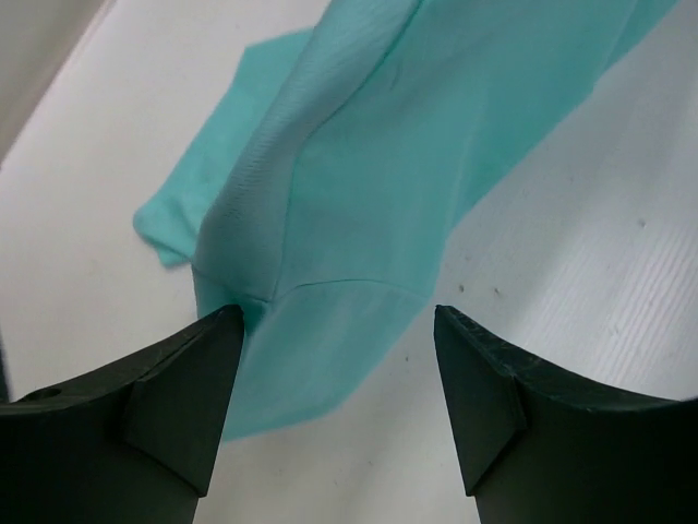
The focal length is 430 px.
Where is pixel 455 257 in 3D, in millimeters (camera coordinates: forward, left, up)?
(349, -84, 9)

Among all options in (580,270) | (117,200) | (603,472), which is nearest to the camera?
(603,472)

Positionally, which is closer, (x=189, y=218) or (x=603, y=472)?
(x=603, y=472)

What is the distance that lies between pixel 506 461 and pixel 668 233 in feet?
1.058

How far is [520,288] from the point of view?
1.096ft

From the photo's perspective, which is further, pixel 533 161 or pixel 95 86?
pixel 95 86

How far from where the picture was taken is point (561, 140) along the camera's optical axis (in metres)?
0.351

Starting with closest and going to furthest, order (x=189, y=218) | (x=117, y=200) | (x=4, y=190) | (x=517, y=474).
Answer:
(x=517, y=474), (x=189, y=218), (x=117, y=200), (x=4, y=190)

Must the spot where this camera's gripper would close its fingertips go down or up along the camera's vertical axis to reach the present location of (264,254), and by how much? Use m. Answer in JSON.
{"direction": "up", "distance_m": 0.020}

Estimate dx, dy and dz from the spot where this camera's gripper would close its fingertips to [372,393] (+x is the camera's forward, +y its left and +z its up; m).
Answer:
(0.191, -0.022, -0.084)

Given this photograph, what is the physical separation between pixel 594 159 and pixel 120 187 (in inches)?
17.41

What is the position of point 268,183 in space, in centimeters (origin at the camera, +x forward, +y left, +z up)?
(11.8, 2.3, 2.3)

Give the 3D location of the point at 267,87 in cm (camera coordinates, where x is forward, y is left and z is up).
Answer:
(41.8, 8.3, 17.7)

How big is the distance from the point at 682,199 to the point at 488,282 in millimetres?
159

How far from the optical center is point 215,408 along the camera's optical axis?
12.4 cm

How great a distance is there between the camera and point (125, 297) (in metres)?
0.404

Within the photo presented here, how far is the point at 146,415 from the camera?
84mm

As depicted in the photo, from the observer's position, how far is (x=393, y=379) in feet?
1.115

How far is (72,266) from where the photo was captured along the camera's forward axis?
0.425 metres

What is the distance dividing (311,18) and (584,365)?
1.327 ft

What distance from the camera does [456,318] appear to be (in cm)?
12.7

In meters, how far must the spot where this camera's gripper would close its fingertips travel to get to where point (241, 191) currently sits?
0.055

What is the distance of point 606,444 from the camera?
0.167 ft

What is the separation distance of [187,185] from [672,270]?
0.415 metres

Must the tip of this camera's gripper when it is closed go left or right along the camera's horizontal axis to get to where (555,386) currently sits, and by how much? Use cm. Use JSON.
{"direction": "right", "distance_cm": 4.2}

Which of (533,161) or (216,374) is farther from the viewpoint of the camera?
(533,161)

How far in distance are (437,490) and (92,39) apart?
1.931 ft
